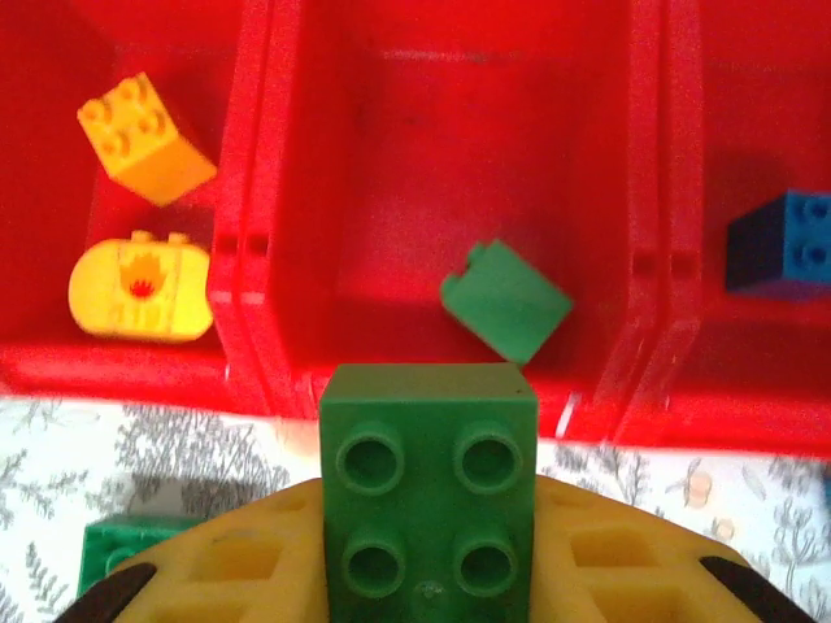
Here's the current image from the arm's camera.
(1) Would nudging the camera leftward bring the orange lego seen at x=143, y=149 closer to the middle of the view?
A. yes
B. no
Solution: A
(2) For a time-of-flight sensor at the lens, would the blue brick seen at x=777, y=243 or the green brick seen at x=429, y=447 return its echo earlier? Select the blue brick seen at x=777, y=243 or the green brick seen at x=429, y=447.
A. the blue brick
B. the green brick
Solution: B
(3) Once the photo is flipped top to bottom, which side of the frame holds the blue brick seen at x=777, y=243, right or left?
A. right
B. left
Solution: A
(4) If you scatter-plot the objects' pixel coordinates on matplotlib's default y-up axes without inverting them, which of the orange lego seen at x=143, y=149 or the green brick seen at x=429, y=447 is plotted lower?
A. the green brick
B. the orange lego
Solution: B
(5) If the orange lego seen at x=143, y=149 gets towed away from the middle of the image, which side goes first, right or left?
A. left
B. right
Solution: A
